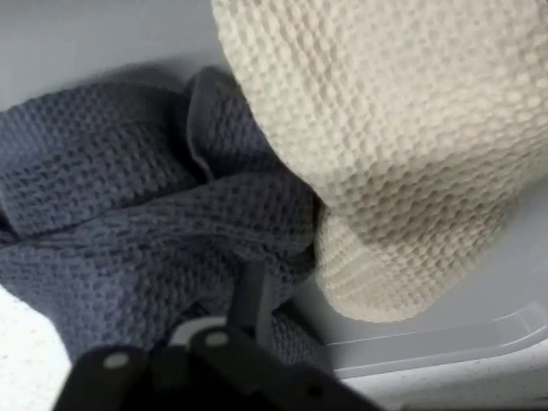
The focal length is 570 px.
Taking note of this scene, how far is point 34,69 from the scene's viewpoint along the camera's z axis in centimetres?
23.2

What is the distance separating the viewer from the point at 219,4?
17.1 cm

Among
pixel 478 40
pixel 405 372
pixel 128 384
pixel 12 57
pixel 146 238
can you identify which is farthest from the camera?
pixel 405 372

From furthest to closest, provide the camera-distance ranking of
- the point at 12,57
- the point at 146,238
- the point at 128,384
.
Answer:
1. the point at 12,57
2. the point at 146,238
3. the point at 128,384

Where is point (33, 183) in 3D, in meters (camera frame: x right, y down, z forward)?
(-0.081, -0.007, 0.199)

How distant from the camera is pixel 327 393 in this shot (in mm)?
91

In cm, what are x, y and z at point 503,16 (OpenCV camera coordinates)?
(6.3, -5.2, 15.4)

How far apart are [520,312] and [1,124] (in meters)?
0.30

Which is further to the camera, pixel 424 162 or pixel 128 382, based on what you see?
pixel 424 162

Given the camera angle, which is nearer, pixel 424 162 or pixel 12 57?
pixel 424 162

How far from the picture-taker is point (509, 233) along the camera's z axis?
0.30 m

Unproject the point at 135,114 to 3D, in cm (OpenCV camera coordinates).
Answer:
(-4.7, -3.2, 20.2)

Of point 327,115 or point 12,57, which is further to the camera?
point 12,57

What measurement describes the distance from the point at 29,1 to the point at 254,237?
118mm

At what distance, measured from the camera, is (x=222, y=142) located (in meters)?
0.22

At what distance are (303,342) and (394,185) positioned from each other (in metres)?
0.14

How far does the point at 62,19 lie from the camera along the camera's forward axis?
0.722 feet

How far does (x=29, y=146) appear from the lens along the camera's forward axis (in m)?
0.19

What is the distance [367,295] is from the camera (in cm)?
22.8

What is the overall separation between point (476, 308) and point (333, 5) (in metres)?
0.24

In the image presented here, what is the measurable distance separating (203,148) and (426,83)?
0.09 m

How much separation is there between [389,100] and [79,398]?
4.57 inches

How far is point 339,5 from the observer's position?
0.16 m
